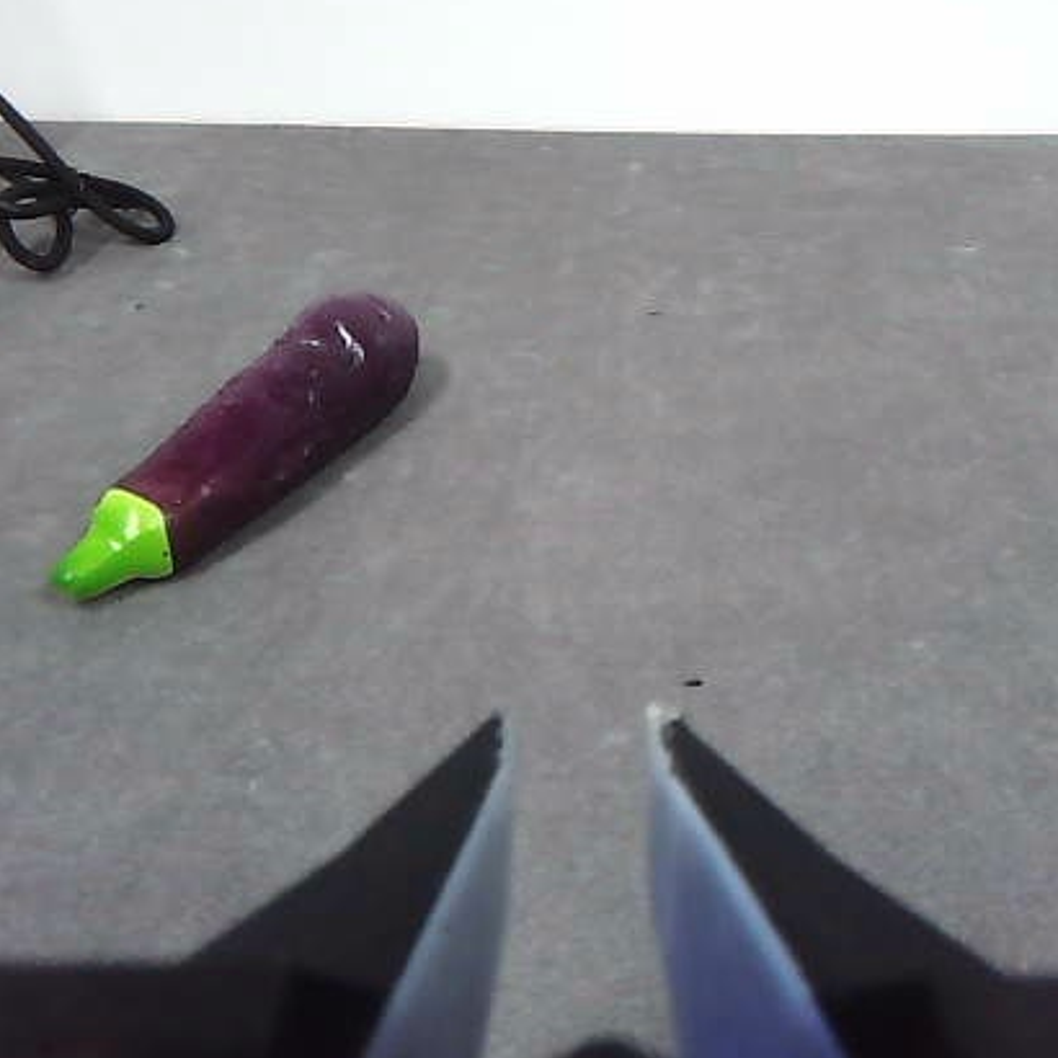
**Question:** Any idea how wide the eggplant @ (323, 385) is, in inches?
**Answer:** That'd be about 1.4 in.

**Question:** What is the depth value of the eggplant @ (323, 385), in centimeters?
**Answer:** About 38.3 cm.

